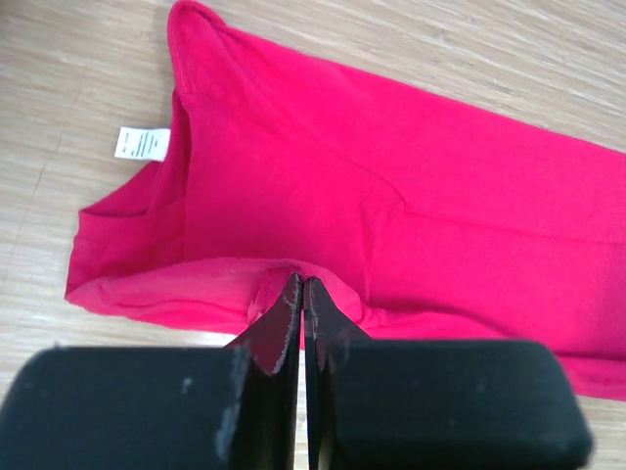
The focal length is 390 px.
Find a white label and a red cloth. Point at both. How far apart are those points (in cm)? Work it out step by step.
White label: pixel (138, 144), depth ≈ 29.4 cm
Red cloth: pixel (446, 219), depth ≈ 37.4 cm
Offset in the image plane ≈ 27.0 cm
Depth offset = 37.4 - 29.4 = 8.0 cm
Distance = √(offset in the image plane² + depth offset²) = √(27.0² + 8.0²) = 28.2 cm
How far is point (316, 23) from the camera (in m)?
0.337
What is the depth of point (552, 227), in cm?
40.6
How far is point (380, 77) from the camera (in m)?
0.349
